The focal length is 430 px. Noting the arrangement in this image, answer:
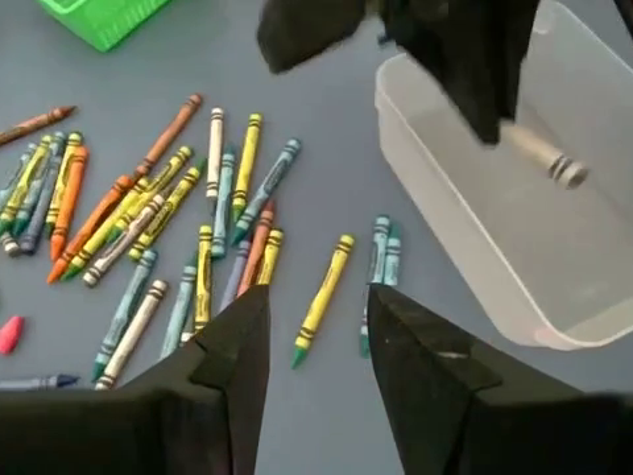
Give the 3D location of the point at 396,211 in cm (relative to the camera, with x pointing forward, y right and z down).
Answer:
(29.7, 5.3, -1.7)

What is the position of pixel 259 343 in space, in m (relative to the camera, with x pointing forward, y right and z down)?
(0.083, -0.011, 0.021)

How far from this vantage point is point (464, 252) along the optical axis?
0.831 feet

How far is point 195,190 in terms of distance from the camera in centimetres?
30.8

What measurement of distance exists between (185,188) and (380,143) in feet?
0.468

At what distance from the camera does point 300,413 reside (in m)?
0.250

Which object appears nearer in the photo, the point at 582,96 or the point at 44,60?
the point at 582,96

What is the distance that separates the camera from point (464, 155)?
1.017ft

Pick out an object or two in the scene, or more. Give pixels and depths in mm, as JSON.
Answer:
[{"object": "table", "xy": [319, 409], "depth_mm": 251}]

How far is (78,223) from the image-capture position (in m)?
0.301

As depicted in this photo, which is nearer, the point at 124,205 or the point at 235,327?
the point at 235,327

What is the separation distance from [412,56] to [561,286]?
165mm

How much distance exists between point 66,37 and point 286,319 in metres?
0.331

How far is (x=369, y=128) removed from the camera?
322 millimetres

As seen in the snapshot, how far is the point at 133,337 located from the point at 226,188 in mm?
116

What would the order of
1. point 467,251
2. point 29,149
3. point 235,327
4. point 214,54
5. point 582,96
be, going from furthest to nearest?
point 214,54
point 29,149
point 582,96
point 467,251
point 235,327

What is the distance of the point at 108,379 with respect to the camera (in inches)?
10.03

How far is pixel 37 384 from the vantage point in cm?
25.5
